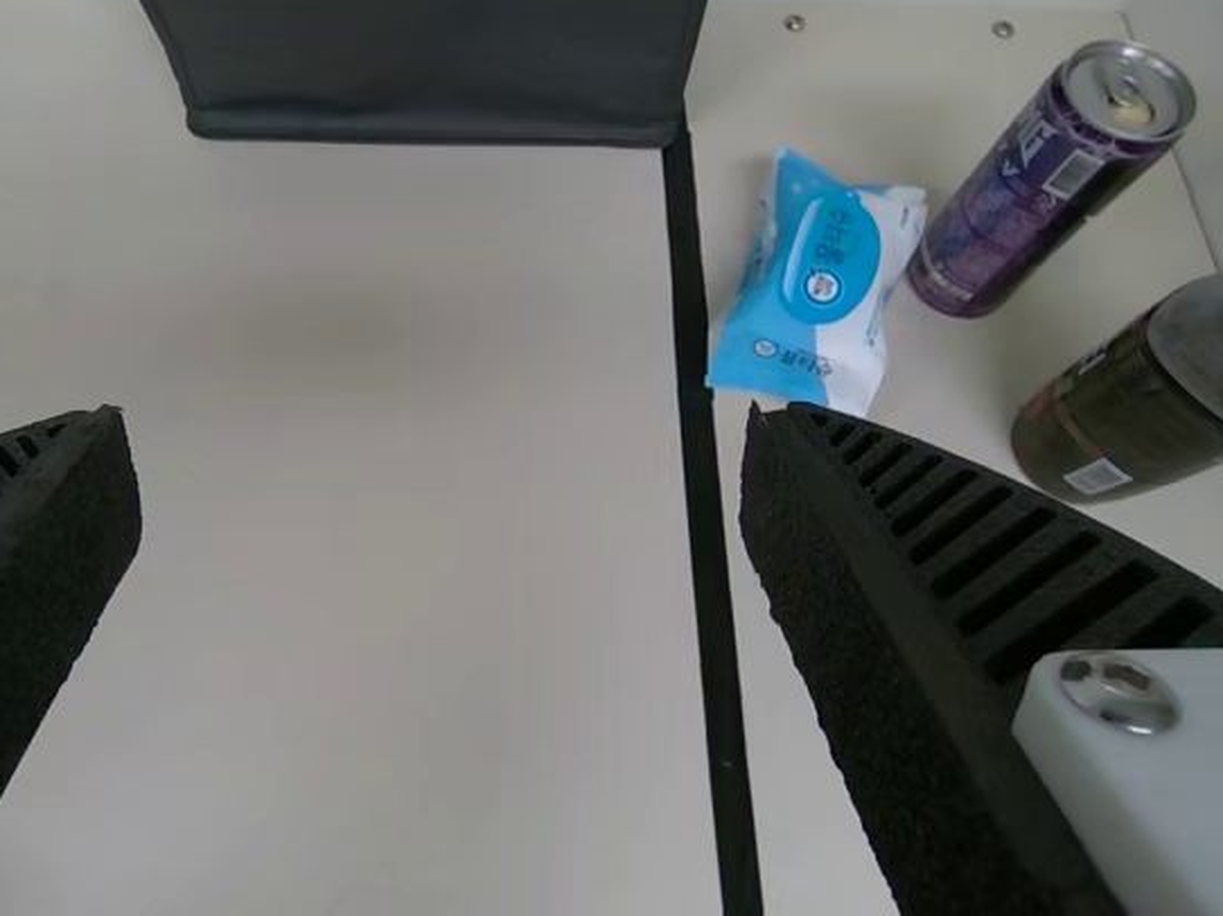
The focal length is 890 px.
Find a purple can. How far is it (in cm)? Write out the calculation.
Pixel: (1027, 190)
Edges: (1003, 136), (1086, 219)
Size in pixels = √((1086 − 1003)² + (219 − 136)²) = 117 px
True size ≈ 5.4 cm
Depth = focal length × true size ÷ size in pixels = 890 × 5.4 ÷ 117 = 41.1 cm
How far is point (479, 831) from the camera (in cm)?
38.8
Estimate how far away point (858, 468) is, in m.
0.098
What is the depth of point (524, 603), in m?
0.431
